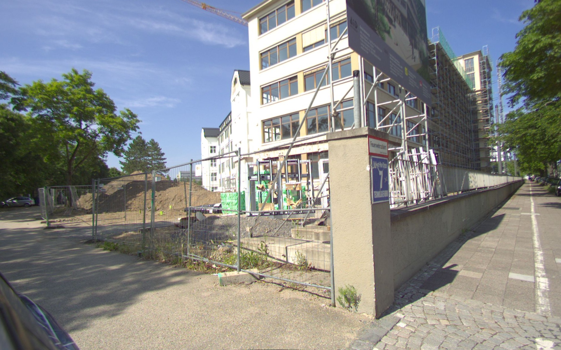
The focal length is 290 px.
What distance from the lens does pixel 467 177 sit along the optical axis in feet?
29.7

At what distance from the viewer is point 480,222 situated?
30.7 feet

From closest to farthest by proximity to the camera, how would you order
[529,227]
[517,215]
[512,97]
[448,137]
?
[529,227], [517,215], [512,97], [448,137]

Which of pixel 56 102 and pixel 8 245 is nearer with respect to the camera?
pixel 8 245

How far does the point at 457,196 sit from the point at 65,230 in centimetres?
1549

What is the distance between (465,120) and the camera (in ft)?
204

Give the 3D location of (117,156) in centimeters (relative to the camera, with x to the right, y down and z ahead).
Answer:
(-1292, -139, 2381)

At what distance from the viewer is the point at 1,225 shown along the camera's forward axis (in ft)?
56.0

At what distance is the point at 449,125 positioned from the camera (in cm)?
4559

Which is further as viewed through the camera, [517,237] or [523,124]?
[523,124]

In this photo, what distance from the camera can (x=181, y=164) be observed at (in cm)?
597

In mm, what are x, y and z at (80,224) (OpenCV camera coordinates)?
(-10378, 2621, 15434)

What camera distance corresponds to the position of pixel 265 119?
31890 millimetres

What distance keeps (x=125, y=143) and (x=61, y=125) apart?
18.3 feet

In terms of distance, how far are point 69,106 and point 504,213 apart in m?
28.6

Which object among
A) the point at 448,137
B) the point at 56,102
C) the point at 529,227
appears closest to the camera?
the point at 529,227

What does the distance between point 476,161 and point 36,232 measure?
7390 cm

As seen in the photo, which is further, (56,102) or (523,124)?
(56,102)

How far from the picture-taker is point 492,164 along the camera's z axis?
61.3 metres

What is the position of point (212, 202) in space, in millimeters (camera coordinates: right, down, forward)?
(-4517, 1988, 20720)

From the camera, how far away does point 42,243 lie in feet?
32.3

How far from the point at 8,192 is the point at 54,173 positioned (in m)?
10.1

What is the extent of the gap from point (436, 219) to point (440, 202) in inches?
12.2
